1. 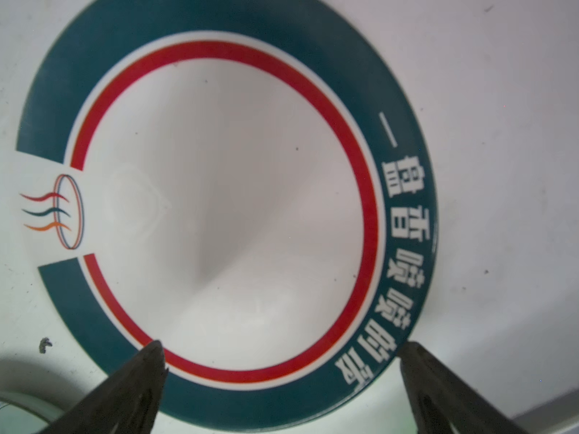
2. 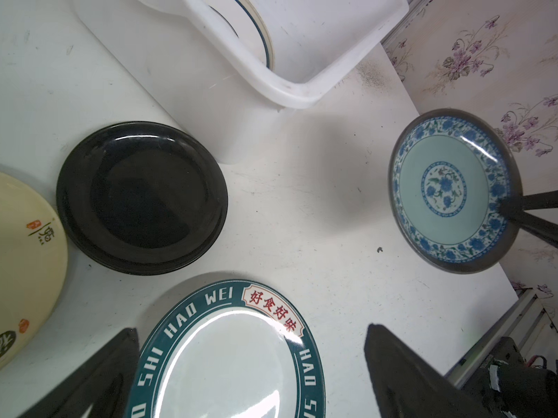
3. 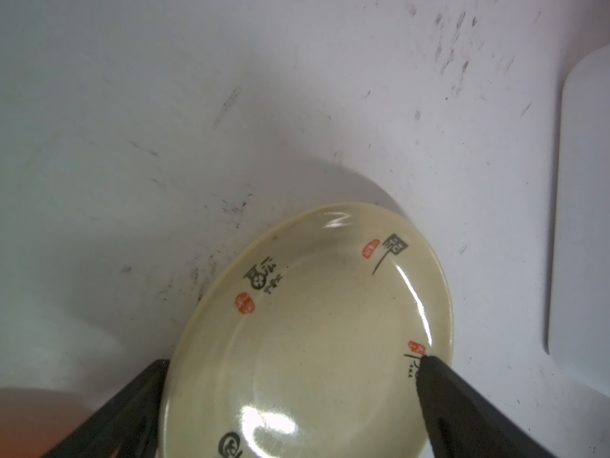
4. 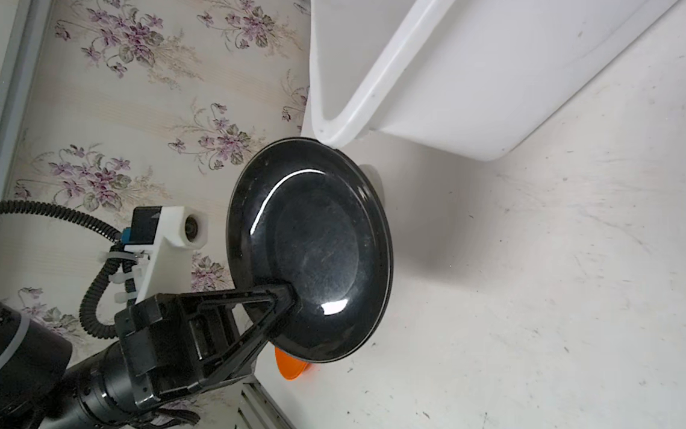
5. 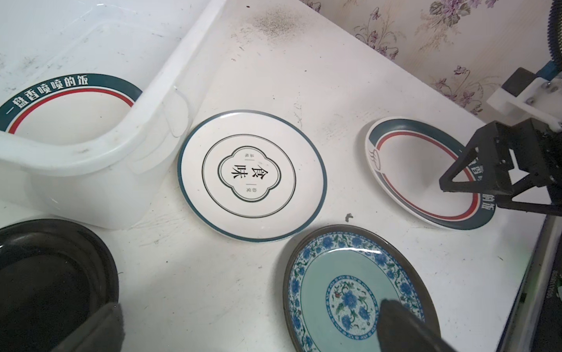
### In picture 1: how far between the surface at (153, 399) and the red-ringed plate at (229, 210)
7.2 centimetres

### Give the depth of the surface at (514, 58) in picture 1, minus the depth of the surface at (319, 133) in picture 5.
-31.9 centimetres

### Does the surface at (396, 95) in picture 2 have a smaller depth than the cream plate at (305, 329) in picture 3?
no

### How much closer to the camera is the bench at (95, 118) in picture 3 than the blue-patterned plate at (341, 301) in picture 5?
18.9 centimetres

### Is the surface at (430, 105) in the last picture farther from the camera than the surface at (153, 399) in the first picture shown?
yes

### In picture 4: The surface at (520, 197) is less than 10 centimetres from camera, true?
no

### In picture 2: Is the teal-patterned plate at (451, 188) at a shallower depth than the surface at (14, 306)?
no

